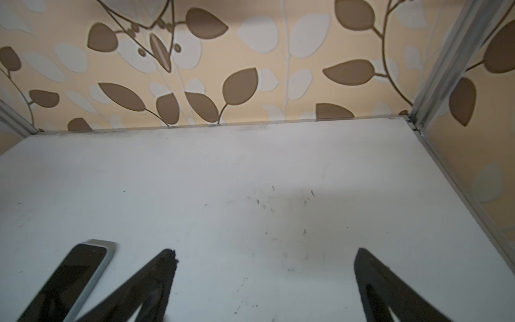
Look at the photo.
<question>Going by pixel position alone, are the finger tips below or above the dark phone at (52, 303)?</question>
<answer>Above</answer>
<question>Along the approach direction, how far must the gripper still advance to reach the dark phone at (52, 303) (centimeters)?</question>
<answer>About 7.8 cm</answer>
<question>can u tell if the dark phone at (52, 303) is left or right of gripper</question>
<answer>Left</answer>
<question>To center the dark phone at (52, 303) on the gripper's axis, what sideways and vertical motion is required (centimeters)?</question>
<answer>Left by 28.6 cm and down by 19.0 cm</answer>
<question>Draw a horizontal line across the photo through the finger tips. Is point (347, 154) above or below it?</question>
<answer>Above</answer>
